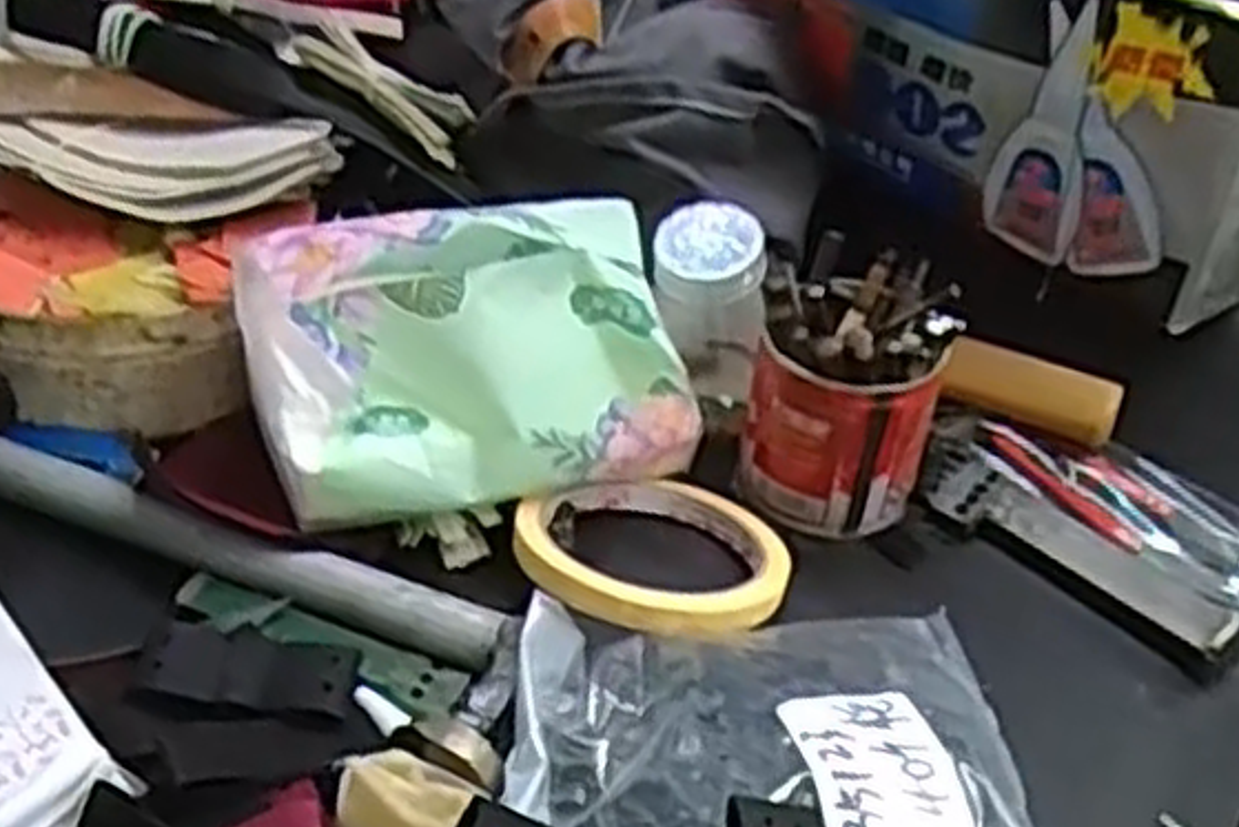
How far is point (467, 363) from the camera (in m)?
0.477
